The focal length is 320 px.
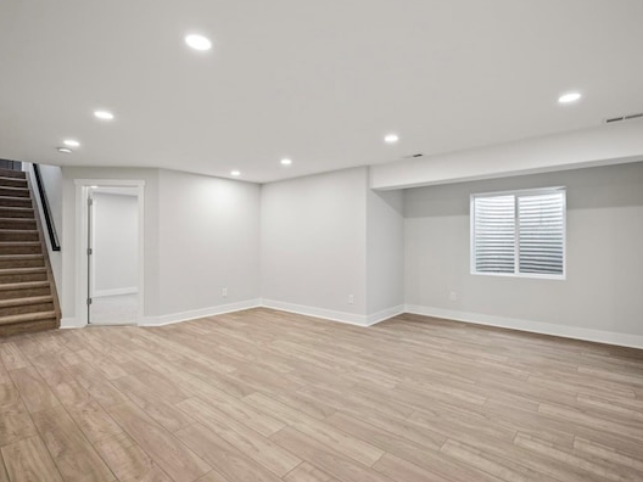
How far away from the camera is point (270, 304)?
251 inches

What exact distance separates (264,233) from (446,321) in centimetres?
374

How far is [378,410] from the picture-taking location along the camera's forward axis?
8.19 ft

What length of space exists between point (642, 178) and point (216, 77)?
4804mm

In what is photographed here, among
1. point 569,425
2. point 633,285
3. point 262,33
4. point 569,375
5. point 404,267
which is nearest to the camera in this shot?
point 262,33

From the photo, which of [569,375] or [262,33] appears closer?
[262,33]

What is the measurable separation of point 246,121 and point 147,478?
9.24 ft

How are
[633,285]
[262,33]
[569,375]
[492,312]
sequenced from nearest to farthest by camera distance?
[262,33] → [569,375] → [633,285] → [492,312]

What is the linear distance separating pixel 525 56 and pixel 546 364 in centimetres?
301

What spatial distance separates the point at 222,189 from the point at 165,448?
461cm

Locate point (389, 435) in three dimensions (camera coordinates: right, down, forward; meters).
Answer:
(0.46, 1.32, 2.17)

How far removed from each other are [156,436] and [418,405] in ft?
6.28

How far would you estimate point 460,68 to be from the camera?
2.13m

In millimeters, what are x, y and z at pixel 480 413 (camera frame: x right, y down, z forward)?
(1222, 1322, 2420)

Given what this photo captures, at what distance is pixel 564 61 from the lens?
202cm

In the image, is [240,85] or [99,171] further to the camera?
[99,171]

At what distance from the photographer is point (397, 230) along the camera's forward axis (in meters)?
5.66

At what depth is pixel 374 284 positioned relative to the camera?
16.8 feet

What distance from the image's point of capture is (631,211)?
3.78 meters

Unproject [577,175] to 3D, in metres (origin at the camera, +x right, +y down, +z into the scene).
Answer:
(3.39, -0.86, 4.13)

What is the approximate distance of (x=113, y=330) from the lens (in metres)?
4.89

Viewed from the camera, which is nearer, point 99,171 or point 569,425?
point 569,425

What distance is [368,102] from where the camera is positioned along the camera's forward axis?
2.70 m
